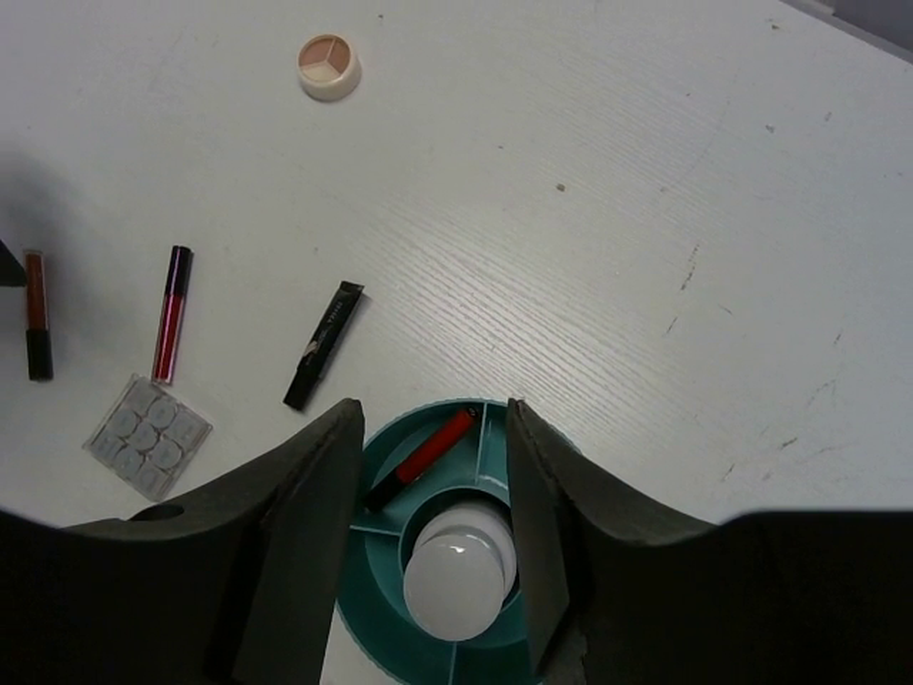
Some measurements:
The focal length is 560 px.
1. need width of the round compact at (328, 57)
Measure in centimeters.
I'd say 4.8 centimeters.
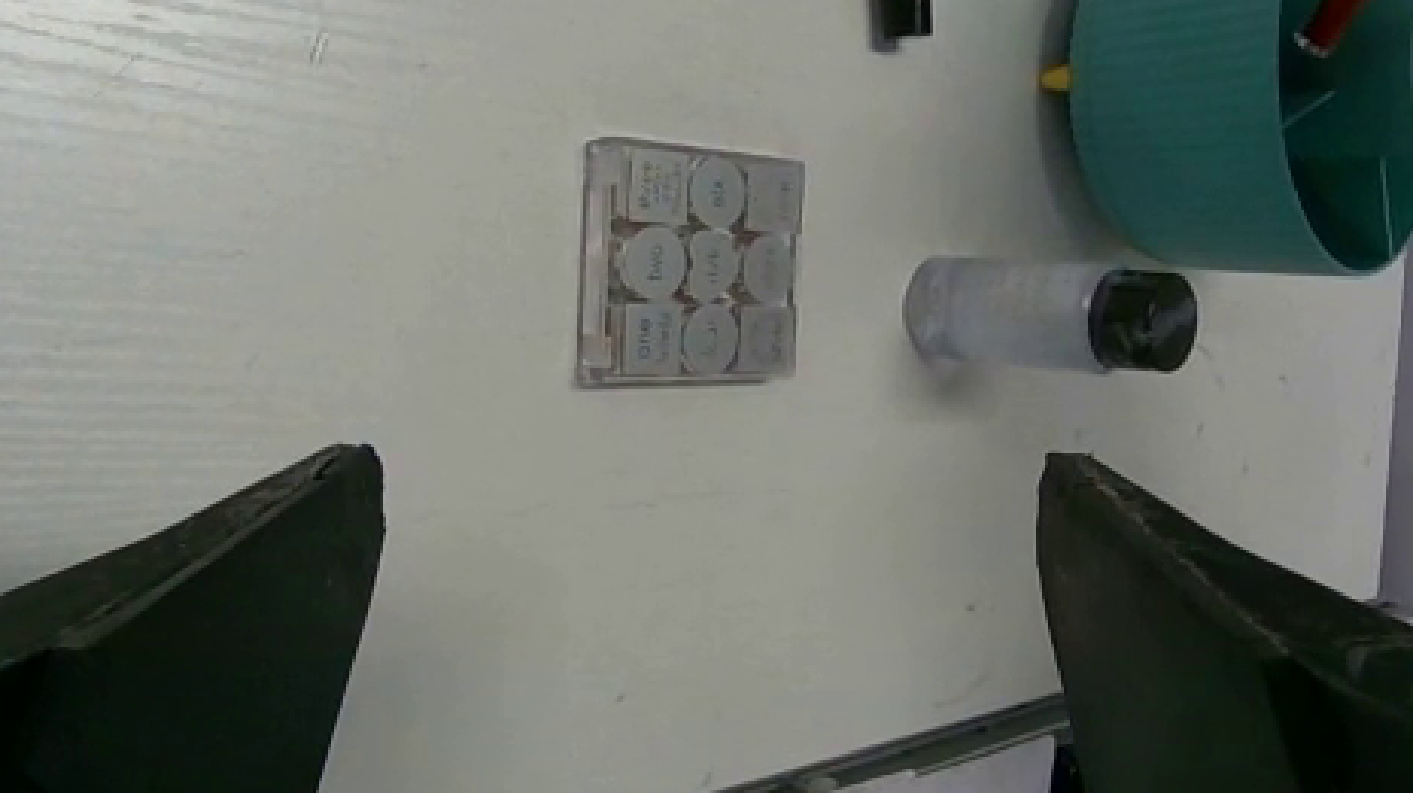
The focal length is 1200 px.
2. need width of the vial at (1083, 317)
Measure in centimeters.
I'd say 3.1 centimeters.
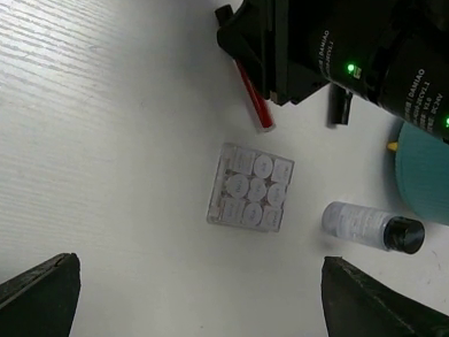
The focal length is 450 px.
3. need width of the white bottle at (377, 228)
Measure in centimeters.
I'd say 3.3 centimeters.
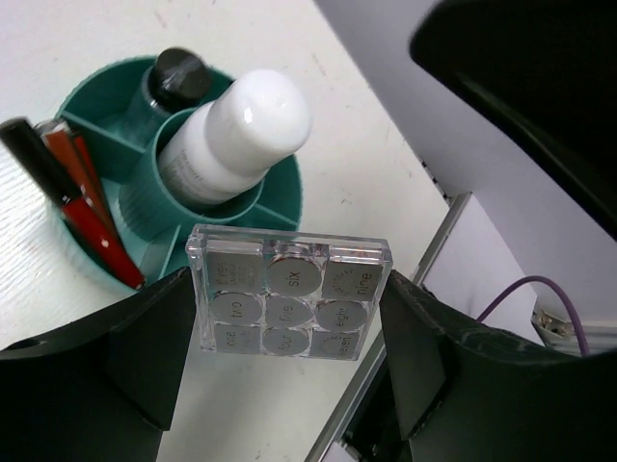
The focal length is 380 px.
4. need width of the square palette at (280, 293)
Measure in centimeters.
I'd say 6.7 centimeters.
